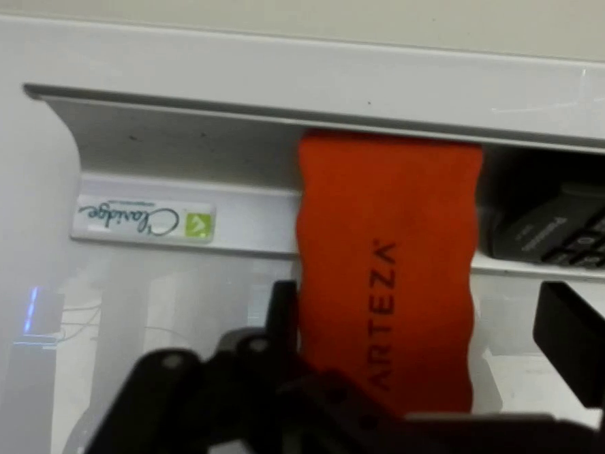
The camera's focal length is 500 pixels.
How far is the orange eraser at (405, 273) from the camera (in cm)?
15.8
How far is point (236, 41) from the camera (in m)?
0.21
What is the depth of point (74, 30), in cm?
20.7
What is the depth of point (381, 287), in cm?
15.5
